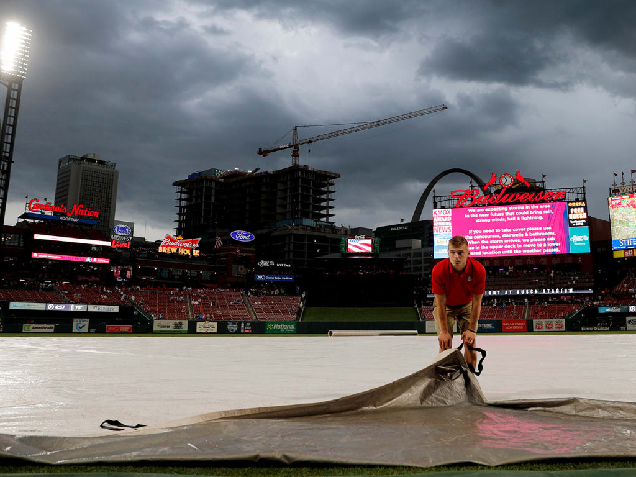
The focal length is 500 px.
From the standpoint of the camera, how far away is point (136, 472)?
3087 millimetres

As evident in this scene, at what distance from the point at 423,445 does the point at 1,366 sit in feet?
36.8

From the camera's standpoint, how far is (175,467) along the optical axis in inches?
130

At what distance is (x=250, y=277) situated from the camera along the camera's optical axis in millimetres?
80795

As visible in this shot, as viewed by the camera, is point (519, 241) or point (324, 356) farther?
point (519, 241)

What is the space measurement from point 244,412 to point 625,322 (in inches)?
1885

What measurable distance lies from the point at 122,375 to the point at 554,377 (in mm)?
8098

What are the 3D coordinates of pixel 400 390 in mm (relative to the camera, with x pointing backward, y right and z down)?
(-5007, 855, 1550)

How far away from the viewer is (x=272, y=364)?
42.5ft

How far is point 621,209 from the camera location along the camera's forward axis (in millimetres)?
51727

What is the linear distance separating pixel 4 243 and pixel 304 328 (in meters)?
48.6

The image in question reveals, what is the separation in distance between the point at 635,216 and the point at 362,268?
120 ft

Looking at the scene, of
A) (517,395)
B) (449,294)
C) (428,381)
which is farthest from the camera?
(449,294)

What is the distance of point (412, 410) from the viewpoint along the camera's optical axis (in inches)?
188

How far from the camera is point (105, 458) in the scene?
11.1 feet

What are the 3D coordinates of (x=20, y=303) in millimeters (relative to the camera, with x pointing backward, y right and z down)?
(-49706, -27172, 5993)

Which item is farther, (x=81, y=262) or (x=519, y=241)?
(x=81, y=262)

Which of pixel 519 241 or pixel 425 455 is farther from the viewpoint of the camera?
pixel 519 241

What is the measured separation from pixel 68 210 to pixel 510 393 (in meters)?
77.3

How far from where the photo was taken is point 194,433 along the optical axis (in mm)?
4020

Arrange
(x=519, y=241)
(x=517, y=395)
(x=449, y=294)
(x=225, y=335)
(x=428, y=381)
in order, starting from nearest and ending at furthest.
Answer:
(x=428, y=381), (x=517, y=395), (x=449, y=294), (x=225, y=335), (x=519, y=241)

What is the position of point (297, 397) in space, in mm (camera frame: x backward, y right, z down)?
(-6914, -255, 2179)

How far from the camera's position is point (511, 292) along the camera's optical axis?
56.3 meters
